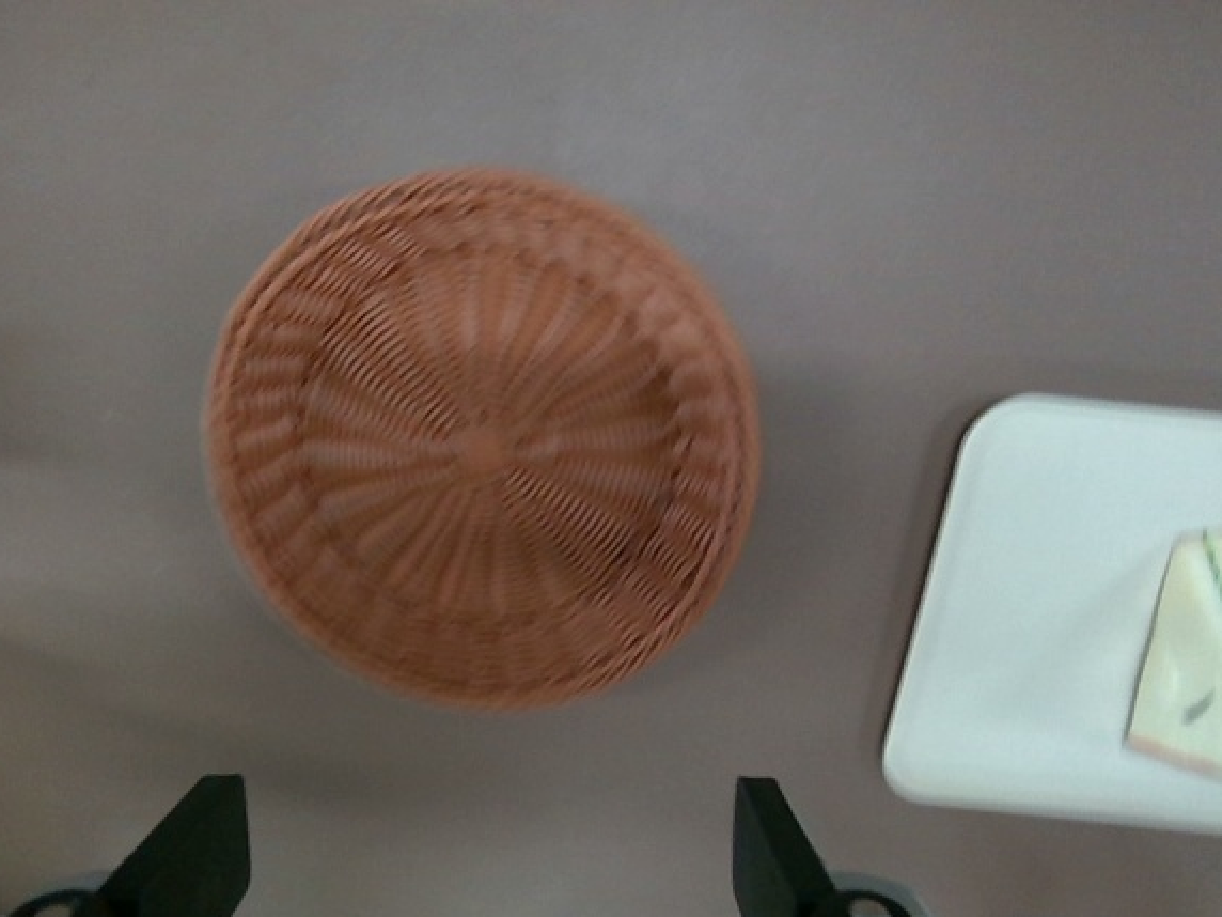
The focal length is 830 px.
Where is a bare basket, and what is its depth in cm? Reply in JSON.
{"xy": [479, 439], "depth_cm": 48.0}
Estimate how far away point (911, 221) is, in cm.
44.0
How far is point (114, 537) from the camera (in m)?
0.522
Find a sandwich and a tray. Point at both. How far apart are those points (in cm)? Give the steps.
Sandwich: pixel (1195, 685), depth ≈ 48.7 cm
Tray: pixel (1056, 620), depth ≈ 50.5 cm
Difference in the image plane ≈ 8.0 cm
Depth difference = 50.5 − 48.7 = 1.8 cm
Total distance = √(difference in the image plane² + depth difference²) = √(8.0² + 1.8²) = 8.2 cm
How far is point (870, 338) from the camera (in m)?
0.460
